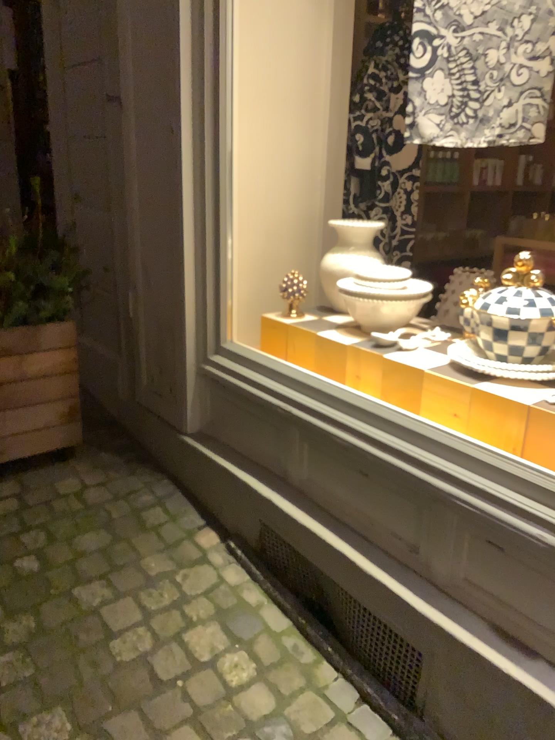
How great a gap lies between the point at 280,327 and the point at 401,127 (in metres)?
0.92

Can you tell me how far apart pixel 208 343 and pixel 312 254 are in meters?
0.56

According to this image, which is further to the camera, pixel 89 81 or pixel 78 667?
pixel 89 81

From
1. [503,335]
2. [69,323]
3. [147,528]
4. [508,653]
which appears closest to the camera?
[508,653]

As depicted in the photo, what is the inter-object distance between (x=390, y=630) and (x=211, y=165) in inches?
55.5

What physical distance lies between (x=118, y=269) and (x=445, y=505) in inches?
64.3

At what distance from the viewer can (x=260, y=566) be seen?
1.87 meters

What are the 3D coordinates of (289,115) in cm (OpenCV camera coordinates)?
(4, -83, 209)

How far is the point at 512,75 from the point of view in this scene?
1517 millimetres

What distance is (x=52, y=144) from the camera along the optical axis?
2.76 m

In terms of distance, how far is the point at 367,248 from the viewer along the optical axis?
2.09 metres

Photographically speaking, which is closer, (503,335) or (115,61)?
(503,335)

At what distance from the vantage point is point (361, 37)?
2.33m

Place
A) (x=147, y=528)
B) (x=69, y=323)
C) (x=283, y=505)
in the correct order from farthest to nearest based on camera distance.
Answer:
(x=69, y=323) > (x=147, y=528) > (x=283, y=505)

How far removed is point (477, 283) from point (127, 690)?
1470 millimetres

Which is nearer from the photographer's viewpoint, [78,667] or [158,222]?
[78,667]

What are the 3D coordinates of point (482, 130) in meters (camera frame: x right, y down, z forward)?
(0.53, -0.60, 1.60)

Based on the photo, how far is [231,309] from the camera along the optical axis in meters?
2.17

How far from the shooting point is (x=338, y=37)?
2182 millimetres

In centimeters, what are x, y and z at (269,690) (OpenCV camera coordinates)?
(-2, 79, 149)

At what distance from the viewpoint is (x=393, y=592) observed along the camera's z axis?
1415mm

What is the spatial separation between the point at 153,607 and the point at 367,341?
945 millimetres

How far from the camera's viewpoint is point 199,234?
6.50 feet
